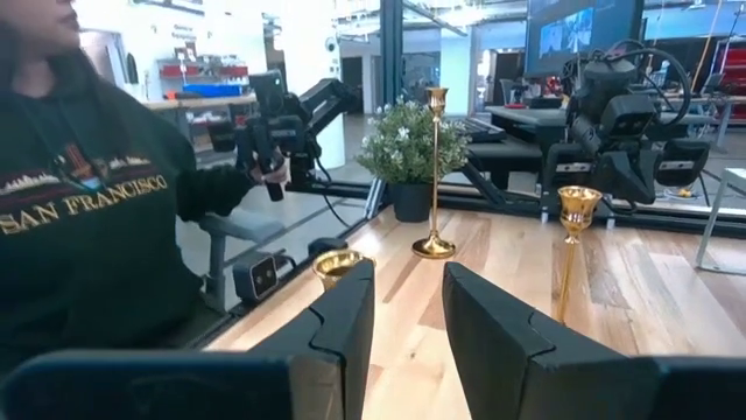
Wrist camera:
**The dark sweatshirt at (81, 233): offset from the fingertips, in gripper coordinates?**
left by 32.8 centimetres, down by 11.0 centimetres and forward by 27.7 centimetres

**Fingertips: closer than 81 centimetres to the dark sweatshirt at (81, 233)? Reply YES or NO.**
YES

